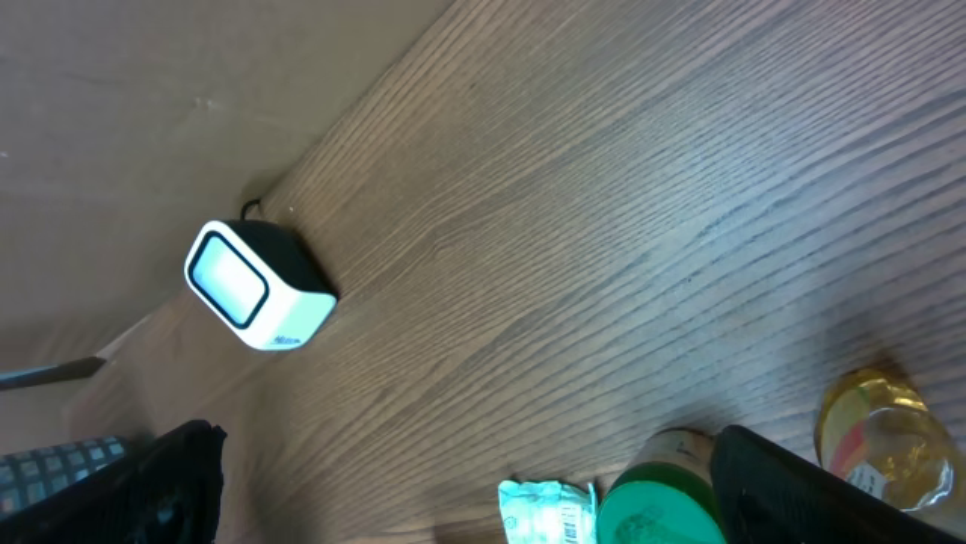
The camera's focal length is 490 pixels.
[request] To center the bottle at pixel column 886, row 451 on the gripper's axis, what sideways and vertical motion is required? Use centimeters.
[reply] Right 16.7 centimetres, down 7.9 centimetres.
[request] How far must the jaws travel forward to reach the level of the bottle at pixel column 886, row 451? Use centimeters.
[reply] 7.9 centimetres.
